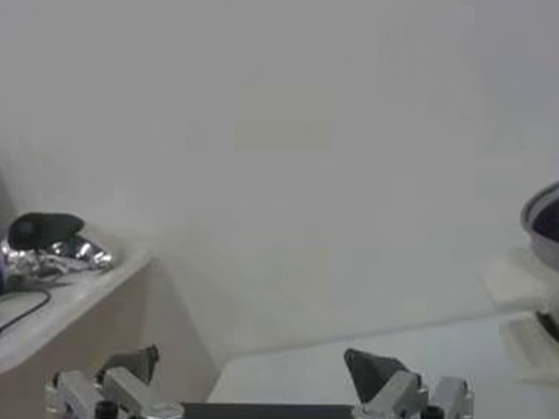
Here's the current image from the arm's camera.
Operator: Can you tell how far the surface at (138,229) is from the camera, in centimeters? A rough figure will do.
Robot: 79 centimeters
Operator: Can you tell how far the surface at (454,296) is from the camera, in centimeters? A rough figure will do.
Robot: 71 centimeters
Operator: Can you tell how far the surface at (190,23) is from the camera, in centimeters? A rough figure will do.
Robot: 71 centimeters
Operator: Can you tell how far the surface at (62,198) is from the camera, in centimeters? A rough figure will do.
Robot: 80 centimeters
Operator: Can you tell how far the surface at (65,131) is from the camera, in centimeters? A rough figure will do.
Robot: 78 centimeters
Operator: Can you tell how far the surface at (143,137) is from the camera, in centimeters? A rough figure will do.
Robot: 76 centimeters
